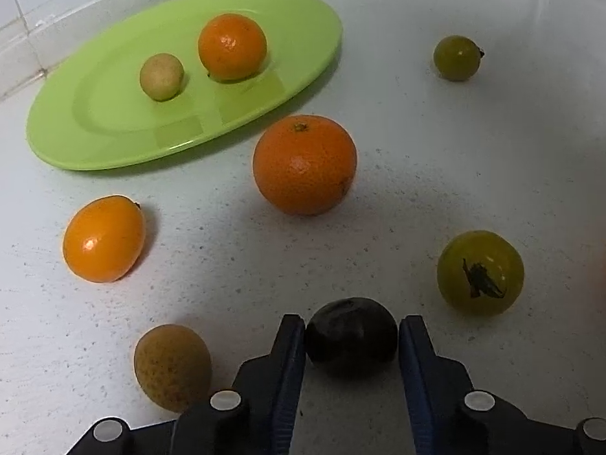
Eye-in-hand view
Can you estimate how wide the orange at 303,161 actually is?
4 cm
In this picture, how far from the camera is the plate?
20 cm
Checking: how far is the orange at 303,161 from my camera right now?
14 cm
What's the depth to the small pale fruit at 163,70?
20 cm
what is distance between the small pale fruit at 163,70 and the plate at 91,117
6 cm
